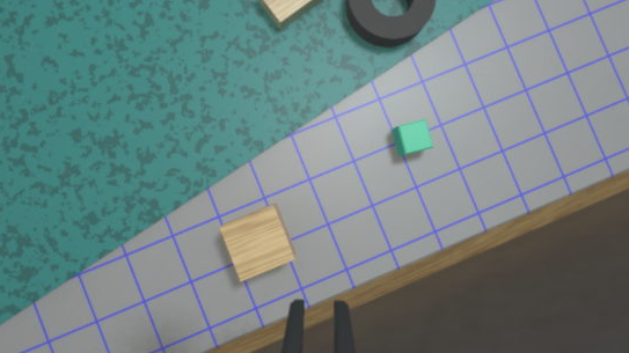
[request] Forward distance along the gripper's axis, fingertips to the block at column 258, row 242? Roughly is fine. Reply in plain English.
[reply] Close to 109 mm.
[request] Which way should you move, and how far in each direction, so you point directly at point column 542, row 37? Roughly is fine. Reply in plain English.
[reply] Needs 175 mm right and 33 mm up to point at point column 542, row 37.
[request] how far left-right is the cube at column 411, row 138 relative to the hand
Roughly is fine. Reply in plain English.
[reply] Approximately 65 mm right.
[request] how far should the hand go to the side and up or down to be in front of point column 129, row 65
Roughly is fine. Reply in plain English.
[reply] Move 148 mm left and 19 mm up.
